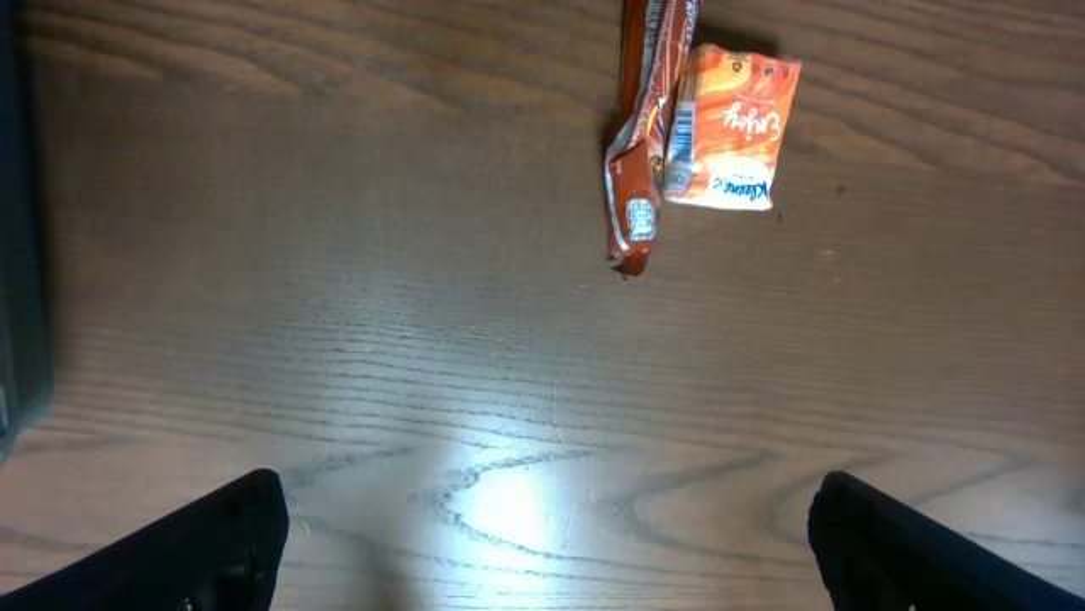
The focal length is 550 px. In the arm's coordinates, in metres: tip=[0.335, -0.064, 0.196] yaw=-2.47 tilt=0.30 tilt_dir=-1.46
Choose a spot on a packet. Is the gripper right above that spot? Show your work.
Packet: pixel (736, 90)
Going straight down, the gripper lands at: (483, 292)
Offset right in the picture ~ 0.117 m
Offset up in the picture ~ 0.100 m
Picture right, in the arm's axes = (cos(yaw), sin(yaw)) = (cos(-2.47), sin(-2.47)) = (-0.783, -0.622)
Picture up, in the arm's axes = (-sin(yaw), cos(yaw)) = (0.622, -0.783)
Move = offset right * picture right + offset up * picture up = 0.117 * (-0.783, -0.622) + 0.100 * (0.622, -0.783) = (-0.029, -0.151) m
Target = tip + move = (0.335, -0.064) + (-0.029, -0.151) = (0.306, -0.215) m
Length of the move = sqrt((-0.029)**2 + (-0.151)**2) = 0.154 m
Lined up (within 0.02 m)? 0.154 >= 0.02, so no
